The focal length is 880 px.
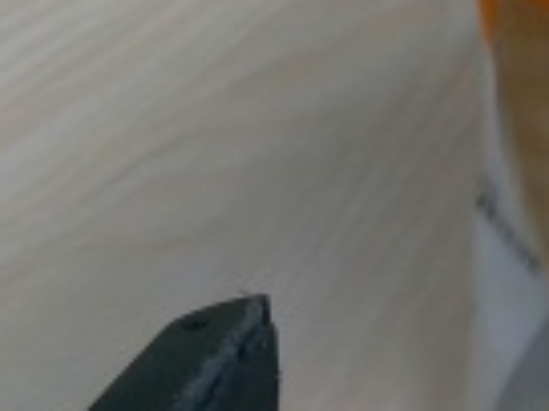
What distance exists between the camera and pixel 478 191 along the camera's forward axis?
0.638 ft

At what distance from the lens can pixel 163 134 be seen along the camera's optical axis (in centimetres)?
20.0

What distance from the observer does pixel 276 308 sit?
17.1 cm

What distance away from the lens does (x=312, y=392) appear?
0.520 ft

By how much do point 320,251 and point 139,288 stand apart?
35 mm

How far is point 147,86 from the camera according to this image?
8.26 inches

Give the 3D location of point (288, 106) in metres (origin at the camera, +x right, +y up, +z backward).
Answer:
(0.004, 0.022, -0.209)

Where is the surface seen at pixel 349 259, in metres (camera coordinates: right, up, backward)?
(0.016, -0.011, -0.180)

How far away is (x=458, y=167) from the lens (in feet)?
0.653

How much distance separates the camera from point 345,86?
0.215 m

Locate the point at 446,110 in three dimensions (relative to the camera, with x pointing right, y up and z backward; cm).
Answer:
(4.2, 2.3, -21.1)

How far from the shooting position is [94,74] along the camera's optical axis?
0.693 ft

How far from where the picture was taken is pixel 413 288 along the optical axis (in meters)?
0.175
